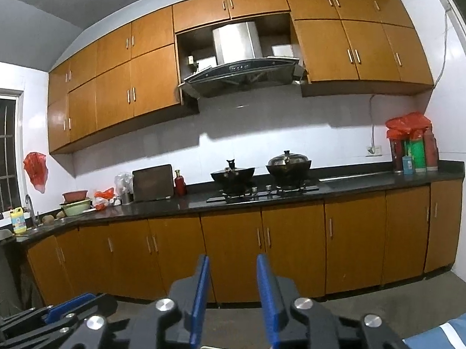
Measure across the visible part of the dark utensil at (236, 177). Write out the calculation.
Actual span: about 22.1 cm
Edges: (227, 166), (247, 190)
Span in pixels = sqrt((247 - 227)^2 + (190 - 166)^2) = 31 px
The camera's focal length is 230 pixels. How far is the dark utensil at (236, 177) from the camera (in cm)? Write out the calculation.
Depth = focal length * actual span / span in pixels = 230 * 22.1 / 31 = 164.0 cm
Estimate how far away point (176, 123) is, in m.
1.94
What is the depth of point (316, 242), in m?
1.34
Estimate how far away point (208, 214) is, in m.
1.42
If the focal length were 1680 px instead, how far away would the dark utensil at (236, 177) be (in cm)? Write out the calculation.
Depth = focal length * actual span / span in pixels = 1680 * 22.1 / 31 = 1197.7 cm
